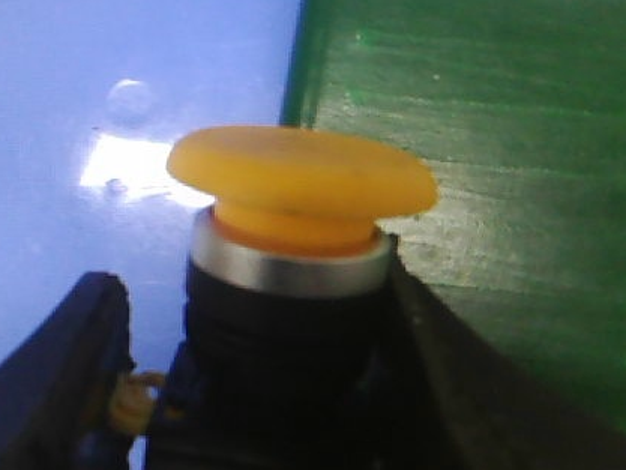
<question>Compute the depth of point (23, 144) in camera coordinates. Give it in inches. No need to be exact. Digits only.</question>
<answer>10</answer>
<question>Estimate the camera's range to point (8, 44). Give it in inches. No need to be exact. Digits only.</question>
<answer>9</answer>
<question>For this image, is point (62, 107) less than 20 inches away from the camera? Return a boolean.</question>
<answer>True</answer>
<question>Estimate the distance that separates point (62, 107) and point (231, 3). Give it in inches. No need to be exact. Digits only.</question>
<answer>3</answer>
<question>Tell me how far into the scene point (210, 446) sits, measured from the camera. Give it in inches. No need to be exact. Digits only.</question>
<answer>4</answer>
<question>Depth to point (464, 72), please. Give it in inches. No need to be exact. Digits only.</question>
<answer>7</answer>
<question>What's the distance to point (231, 3) from the camera position in inches? No need to be exact. Digits only.</question>
<answer>10</answer>
